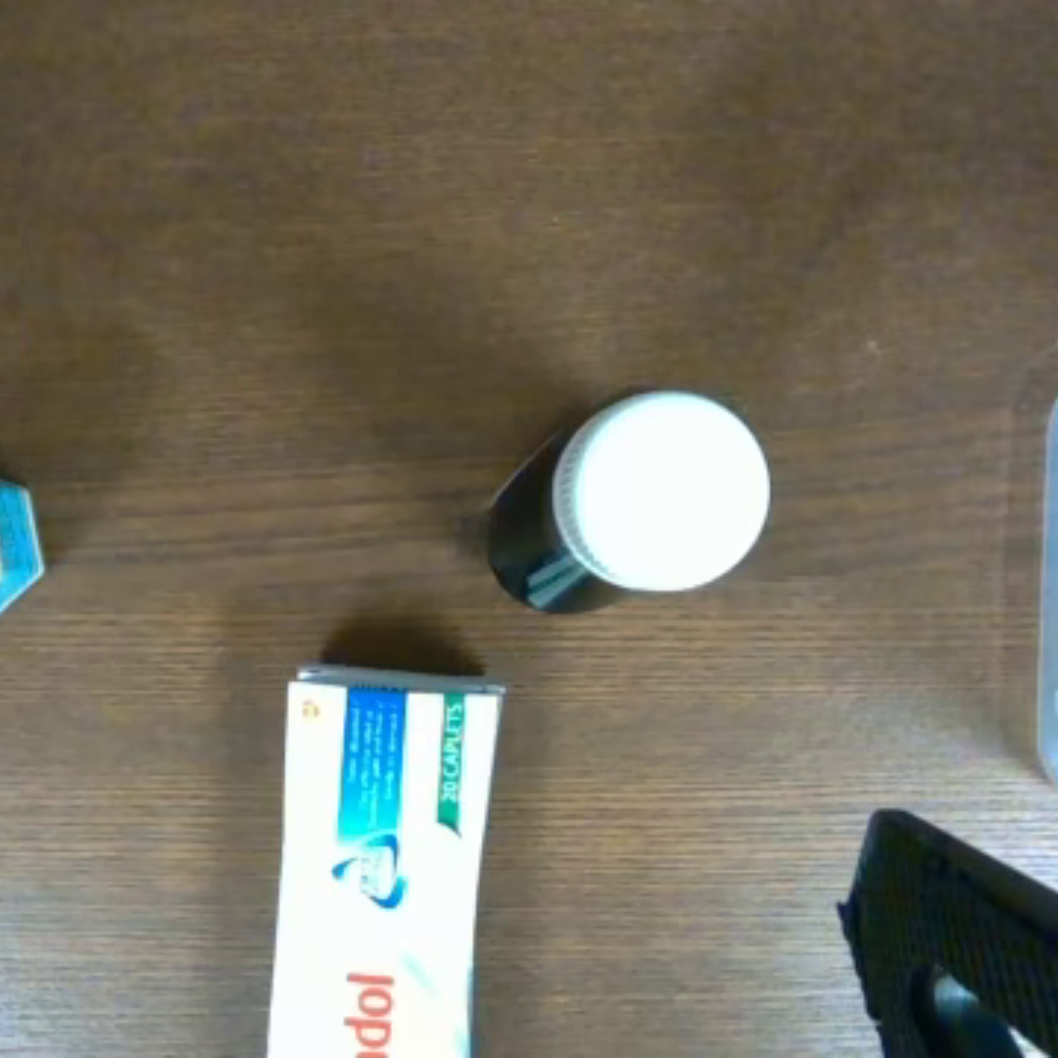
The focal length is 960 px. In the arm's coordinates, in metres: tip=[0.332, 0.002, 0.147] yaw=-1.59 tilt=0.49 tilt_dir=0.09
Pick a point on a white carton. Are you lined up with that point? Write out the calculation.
White carton: pixel (386, 730)
Spot straight below the gripper: (426, 693)
Gap right in the picture ≈ -0.009 m
Gap up in the picture ≈ -0.008 m
Picture right, in the arm's axes = (cos(yaw), sin(yaw)) = (cos(-1.59), sin(-1.59)) = (-0.019, -1.000)
Picture up, in the arm's axes = (-sin(yaw), cos(yaw)) = (1.000, -0.019)
Move = gap right · picture right + gap up · picture up = -0.009 · (-0.019, -1.000) + (-0.008) · (1.000, -0.019) = (-0.008, 0.009) m
Target = tip + move = (0.332, 0.002) + (-0.008, 0.009) = (0.324, 0.011) m
Length of the move = √((-0.008)² + 0.009²) = 0.012 m
Lined up (within 0.02 m)? 0.012 < 0.02, so yes
